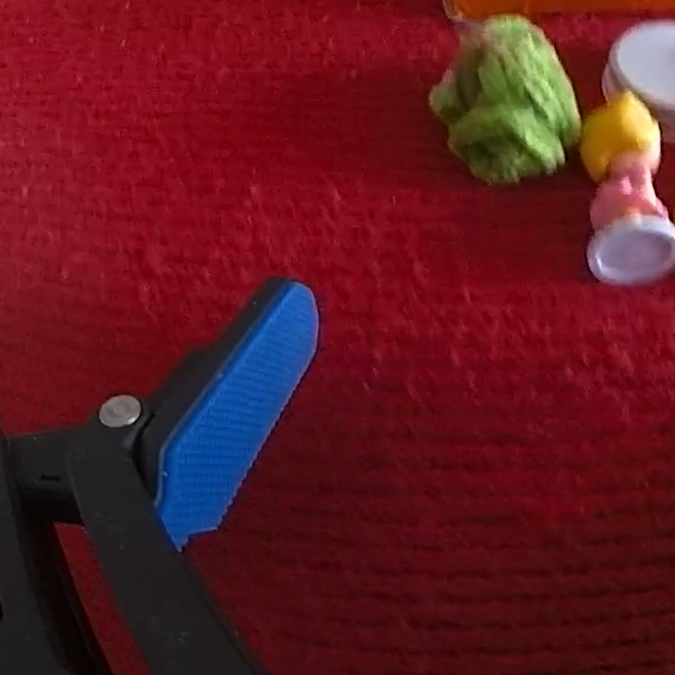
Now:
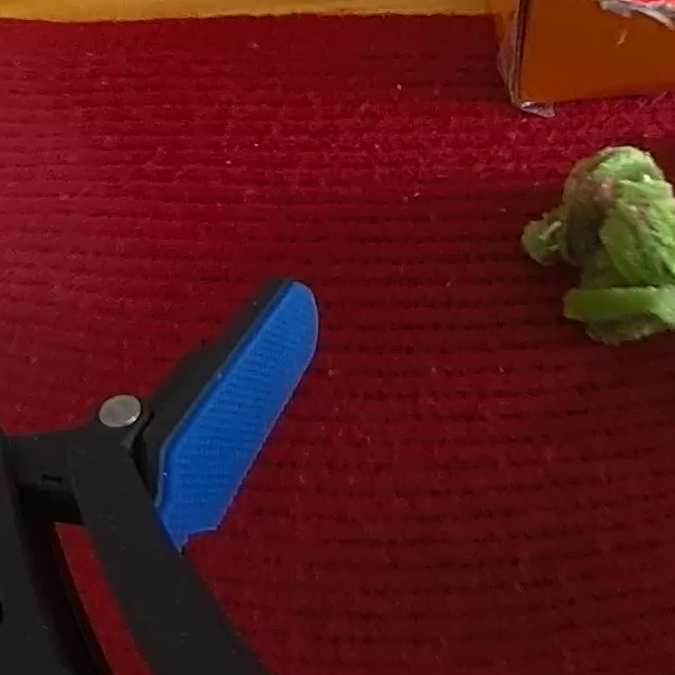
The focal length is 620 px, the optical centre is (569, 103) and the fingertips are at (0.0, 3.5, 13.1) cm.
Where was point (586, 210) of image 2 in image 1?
[470, 54]
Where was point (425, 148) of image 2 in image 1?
[368, 44]
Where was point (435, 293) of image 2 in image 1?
[351, 139]
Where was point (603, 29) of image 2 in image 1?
out of view
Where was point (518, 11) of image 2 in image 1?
out of view
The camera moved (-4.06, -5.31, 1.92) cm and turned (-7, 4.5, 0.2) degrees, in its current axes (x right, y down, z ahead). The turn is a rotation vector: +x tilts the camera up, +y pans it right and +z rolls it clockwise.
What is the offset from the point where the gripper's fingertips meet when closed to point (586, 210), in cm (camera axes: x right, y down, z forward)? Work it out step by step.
In image 1: (470, 54)
Lens distortion: small
Corrected for the turn = (470, 54) rotated by (7, -4.5, -0.2) degrees = (417, -24)
Parallax in y = -24 - 210 = -234 px
Pixels from centre = -24 - 103 = -127 px
Depth = (focal length * move down - pixels from centre * move ahead) / parallax = (620 * (-5.31) - (-127) * 1.92) / (-234) = (-3292.2 - (-243.84)) / (-234) = -3048.36 / (-234) = 13.0 cm
Right of the camera = (x - centre x) * depth / focal length = (586 - 569) * 13.0 / 620 = 0.4 cm
Down from the camera = (y - centre y) * depth / focal length = (210 - 103) * 13.0 / 620 = 2.2 cm
From the fingertips = (right, down, depth) - fingertips = (0.4, 2.2, 13.0) - (0.0, 3.5, 13.1) = (0.4, -1.3, -0.1) cm
If I closed now, would that point be between the fingertips? maybe
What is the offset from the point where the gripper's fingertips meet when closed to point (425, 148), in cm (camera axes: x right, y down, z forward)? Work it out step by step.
In image 1: (368, 44)
Lens distortion: small
Corrected for the turn = (368, 44) rotated by (7, -4.5, -0.2) degrees = (308, -36)
Parallax in y = -36 - 148 = -184 px
Pixels from centre = -36 - 103 = -139 px
Depth = (focal length * move down - pixels from centre * move ahead) / parallax = (620 * (-5.31) - (-139) * 1.92) / (-184) = (-3292.2 - (-266.88)) / (-184) = -3025.32 / (-184) = 16.4 cm
Right of the camera = (x - centre x) * depth / focal length = (425 - 569) * 16.4 / 620 = -3.8 cm
Down from the camera = (y - centre y) * depth / focal length = (148 - 103) * 16.4 / 620 = 1.2 cm
From the fingertips = (right, down, depth) - fingertips = (-3.8, 1.2, 16.4) - (0.0, 3.5, 13.1) = (-3.8, -2.3, 3.3) cm
If I closed now, would that point be between the fingertips? no
